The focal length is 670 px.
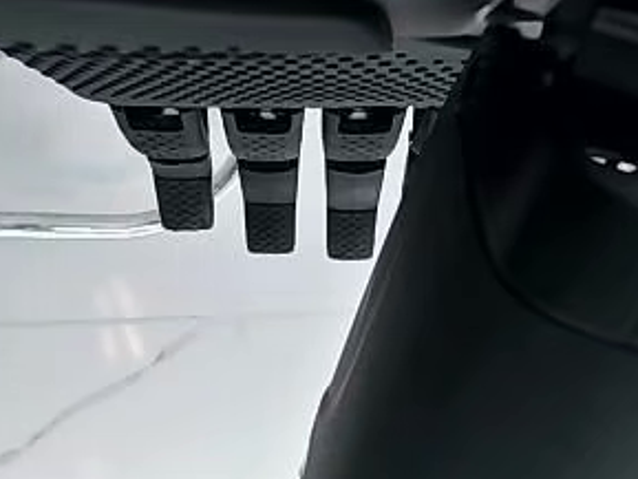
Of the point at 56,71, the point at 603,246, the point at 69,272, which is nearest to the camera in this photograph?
the point at 603,246

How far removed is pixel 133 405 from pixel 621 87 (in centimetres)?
68.1

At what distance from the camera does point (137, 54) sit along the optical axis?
82 mm

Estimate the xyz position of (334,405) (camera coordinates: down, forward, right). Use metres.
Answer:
(0.020, 0.081, 0.002)

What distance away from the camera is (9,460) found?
0.661 m

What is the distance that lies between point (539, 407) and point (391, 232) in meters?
0.022

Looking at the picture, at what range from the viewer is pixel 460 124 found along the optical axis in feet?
0.198

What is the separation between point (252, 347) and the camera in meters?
0.688

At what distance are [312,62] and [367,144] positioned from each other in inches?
2.78

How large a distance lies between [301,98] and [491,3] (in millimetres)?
51

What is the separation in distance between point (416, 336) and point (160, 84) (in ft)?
0.187

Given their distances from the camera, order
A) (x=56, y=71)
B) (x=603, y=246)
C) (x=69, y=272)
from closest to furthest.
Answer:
(x=603, y=246)
(x=56, y=71)
(x=69, y=272)

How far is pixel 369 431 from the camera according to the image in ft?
0.223

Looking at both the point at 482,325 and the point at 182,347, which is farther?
the point at 182,347

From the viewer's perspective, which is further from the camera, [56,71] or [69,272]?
[69,272]

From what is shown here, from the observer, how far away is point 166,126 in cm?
14.2

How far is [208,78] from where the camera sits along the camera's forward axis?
0.314 ft

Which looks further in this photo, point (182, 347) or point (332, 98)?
point (182, 347)

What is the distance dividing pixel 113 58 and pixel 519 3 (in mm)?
50

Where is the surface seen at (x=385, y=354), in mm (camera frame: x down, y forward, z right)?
(12, 68, 7)

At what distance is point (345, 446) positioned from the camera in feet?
0.234

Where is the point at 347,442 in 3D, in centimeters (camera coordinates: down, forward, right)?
(2.2, 7.2, 0.3)

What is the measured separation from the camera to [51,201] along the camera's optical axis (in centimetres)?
57.6
